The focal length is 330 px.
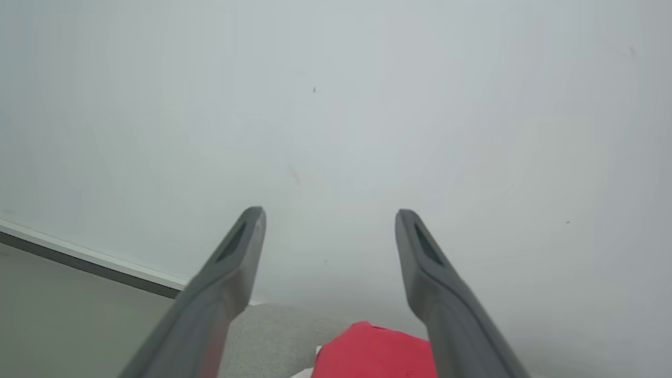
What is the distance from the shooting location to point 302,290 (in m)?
0.61

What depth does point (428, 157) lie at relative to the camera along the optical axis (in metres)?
0.48

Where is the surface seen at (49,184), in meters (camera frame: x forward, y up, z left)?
(0.552, 0.007, 0.496)

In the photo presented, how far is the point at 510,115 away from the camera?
44.9cm

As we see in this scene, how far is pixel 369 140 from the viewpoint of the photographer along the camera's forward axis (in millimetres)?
477

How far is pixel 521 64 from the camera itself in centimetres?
42.5

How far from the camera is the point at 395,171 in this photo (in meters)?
0.49

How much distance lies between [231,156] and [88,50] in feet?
0.82

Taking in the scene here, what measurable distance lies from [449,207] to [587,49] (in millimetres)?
270

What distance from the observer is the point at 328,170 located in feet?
1.64

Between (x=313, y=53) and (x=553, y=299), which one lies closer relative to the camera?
(x=313, y=53)

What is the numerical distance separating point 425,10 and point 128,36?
0.40 meters

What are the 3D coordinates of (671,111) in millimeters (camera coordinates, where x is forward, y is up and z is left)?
(430, 105, -453)

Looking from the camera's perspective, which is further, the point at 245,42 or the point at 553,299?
the point at 553,299

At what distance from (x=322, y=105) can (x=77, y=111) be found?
382 millimetres

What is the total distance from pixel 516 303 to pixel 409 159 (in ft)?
1.12

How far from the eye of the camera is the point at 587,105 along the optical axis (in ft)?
1.43

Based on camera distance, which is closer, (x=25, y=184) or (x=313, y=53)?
(x=313, y=53)

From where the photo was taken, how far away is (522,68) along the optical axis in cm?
42.6

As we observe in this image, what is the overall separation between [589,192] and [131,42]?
0.69 meters

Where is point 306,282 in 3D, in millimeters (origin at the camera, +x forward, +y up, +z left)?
(602, -174, 56)
